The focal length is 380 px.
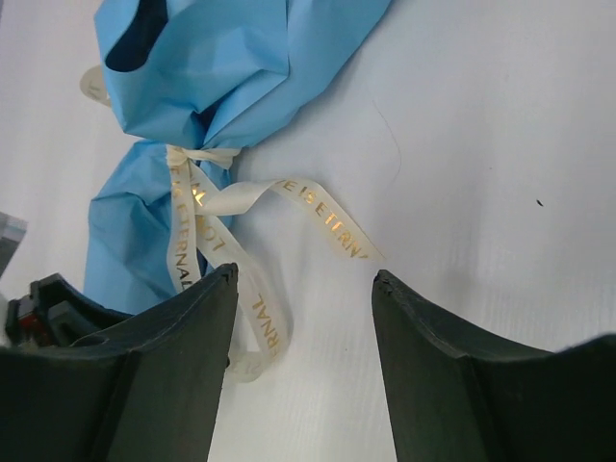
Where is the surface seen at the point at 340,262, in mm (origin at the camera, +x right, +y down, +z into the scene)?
(21, 21, 256)

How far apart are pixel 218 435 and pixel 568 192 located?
0.290 m

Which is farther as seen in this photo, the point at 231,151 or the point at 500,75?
the point at 231,151

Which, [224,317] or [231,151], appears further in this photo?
[231,151]

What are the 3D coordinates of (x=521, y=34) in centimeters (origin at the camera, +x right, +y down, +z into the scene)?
(12.2, -11.3, 21.5)

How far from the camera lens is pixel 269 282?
0.927ft

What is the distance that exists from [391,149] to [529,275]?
11.1 cm

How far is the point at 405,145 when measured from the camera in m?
0.242

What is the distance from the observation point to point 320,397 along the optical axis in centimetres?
25.2

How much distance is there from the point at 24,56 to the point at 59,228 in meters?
0.293

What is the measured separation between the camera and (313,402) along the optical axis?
254 millimetres

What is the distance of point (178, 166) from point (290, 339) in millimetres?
147

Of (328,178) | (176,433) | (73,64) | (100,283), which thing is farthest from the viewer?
(73,64)

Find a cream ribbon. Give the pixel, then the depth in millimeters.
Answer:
(217,197), 253 millimeters

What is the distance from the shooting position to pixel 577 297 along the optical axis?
18.8 centimetres

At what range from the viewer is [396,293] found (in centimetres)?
11.4

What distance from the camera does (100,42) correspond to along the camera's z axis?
0.777 feet

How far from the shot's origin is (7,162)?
0.529 metres
